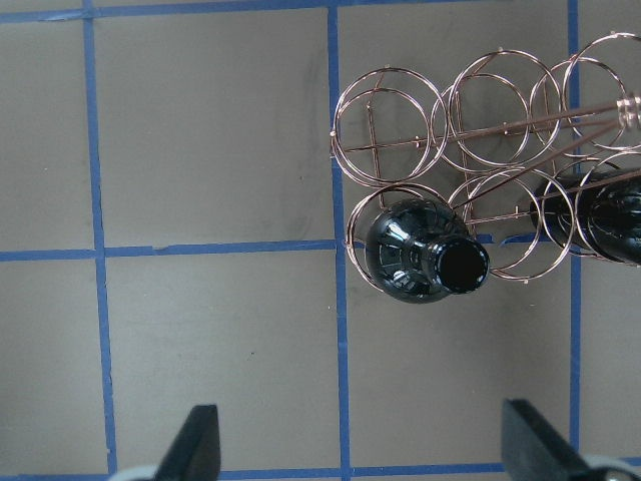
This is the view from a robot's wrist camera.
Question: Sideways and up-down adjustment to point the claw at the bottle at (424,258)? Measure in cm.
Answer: right by 4.0 centimetres / up by 4.2 centimetres

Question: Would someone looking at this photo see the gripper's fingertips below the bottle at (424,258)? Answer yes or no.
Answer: yes

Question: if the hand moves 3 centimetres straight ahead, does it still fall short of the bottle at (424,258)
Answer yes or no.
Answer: yes

